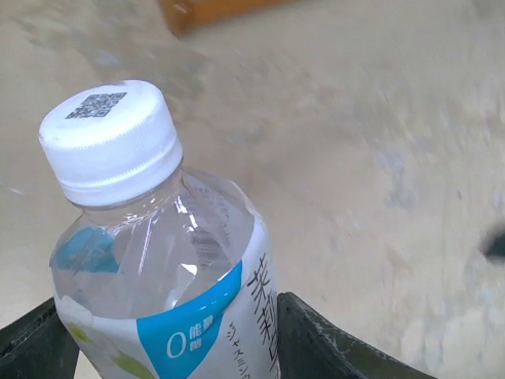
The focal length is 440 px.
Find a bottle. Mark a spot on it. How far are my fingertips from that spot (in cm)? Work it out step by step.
Where the fingertips would meet: pixel (179, 300), depth ≈ 14.8 cm
Bottle: pixel (166, 285), depth ≈ 10.3 cm
Forward = object depth - fingertip depth = 10.3 - 14.8 = -4.5 cm
Right of the fingertips ≈ -0.1 cm
Down from the fingertips ≈ -1.1 cm
Total distance = √(forward² + right² + down²) = √((-4.5)² + (-0.1)² + (-1.1)²) = 4.6 cm
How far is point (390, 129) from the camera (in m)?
0.435
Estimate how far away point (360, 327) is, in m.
0.412
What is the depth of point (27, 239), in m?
0.365
